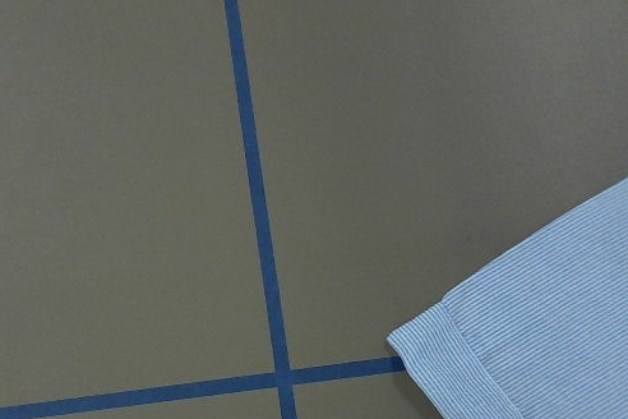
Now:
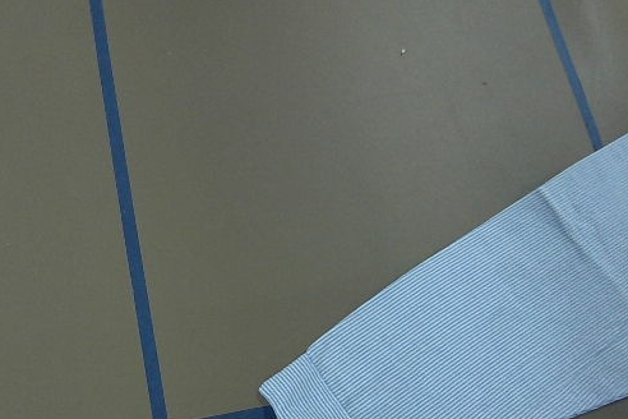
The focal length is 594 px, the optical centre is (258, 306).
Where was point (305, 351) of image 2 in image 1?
[440, 300]
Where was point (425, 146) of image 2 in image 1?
[593, 69]
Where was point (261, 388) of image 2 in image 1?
[389, 338]
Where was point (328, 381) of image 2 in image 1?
[466, 333]
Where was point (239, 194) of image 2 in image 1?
[372, 127]
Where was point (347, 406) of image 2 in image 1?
[487, 362]
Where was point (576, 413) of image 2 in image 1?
out of view
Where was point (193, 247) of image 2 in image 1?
[321, 184]
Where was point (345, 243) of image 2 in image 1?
[491, 181]
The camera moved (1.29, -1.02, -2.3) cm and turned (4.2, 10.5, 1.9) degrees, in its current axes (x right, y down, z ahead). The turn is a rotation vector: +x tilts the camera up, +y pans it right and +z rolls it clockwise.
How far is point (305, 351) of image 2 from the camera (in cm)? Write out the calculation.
In image 1: (440, 300)
Lens distortion: small
Without the rotation = (440, 300) rotated by (-4.2, -10.5, -1.9) degrees = (327, 339)
Disparity in x = 327 − 305 = 22 px
Pixels from centre = 327 − 258 = 69 px
Depth = (focal length × move right − pixels from centre × move ahead) ÷ disparity = (594 × 1.29 − 69 × (-2.3)) ÷ 22 = (766.26 − (-158.7)) ÷ 22 = 924.96 ÷ 22 = 42.0 cm
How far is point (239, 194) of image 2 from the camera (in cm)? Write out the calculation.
In image 1: (372, 127)
Lens distortion: small
Without the rotation = (372, 127) rotated by (-4.2, -10.5, -1.9) degrees = (256, 174)
Disparity in y = 174 − 194 = -20 px
Pixels from centre = 174 − 306 = -132 px
Depth = (focal length × move down − pixels from centre × move ahead) ÷ disparity = (594 × (-1.02) − (-132) × (-2.3)) ÷ (-20) = (-605.88 − 303.6) ÷ (-20) = -909.48 ÷ (-20) = 45.5 cm
